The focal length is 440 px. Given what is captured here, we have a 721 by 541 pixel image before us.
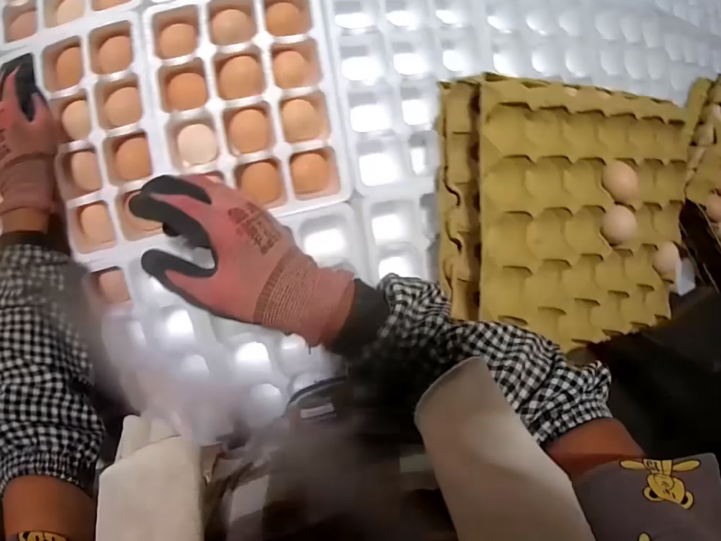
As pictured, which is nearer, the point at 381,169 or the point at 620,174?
the point at 620,174

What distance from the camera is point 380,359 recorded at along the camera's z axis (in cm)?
27.8

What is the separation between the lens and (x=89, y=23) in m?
0.328

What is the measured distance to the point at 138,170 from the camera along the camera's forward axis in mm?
395

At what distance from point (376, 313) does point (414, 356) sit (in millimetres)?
41

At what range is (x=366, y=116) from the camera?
480mm

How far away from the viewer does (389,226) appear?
0.528 m

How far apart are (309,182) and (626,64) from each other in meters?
0.496

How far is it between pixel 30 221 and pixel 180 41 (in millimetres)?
232

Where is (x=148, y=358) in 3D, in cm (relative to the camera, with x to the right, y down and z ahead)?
(-23.3, 10.1, 44.0)

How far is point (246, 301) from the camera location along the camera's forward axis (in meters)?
0.282

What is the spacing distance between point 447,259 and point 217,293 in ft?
0.852

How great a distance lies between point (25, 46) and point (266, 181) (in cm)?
31.5

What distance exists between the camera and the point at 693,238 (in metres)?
0.561

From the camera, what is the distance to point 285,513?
208 millimetres

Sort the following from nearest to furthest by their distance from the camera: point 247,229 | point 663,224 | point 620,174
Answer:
point 247,229 → point 620,174 → point 663,224

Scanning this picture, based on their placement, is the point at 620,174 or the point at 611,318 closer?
the point at 620,174

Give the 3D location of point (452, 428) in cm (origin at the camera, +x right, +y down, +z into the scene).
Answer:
(4.3, 7.7, 20.0)

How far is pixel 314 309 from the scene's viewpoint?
0.288 metres

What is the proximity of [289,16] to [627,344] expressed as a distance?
200.2 cm

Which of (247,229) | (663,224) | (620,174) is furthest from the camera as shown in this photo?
(663,224)

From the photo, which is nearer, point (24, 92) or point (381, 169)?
point (24, 92)

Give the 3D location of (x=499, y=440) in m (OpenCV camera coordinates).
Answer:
(0.061, 0.078, 0.183)
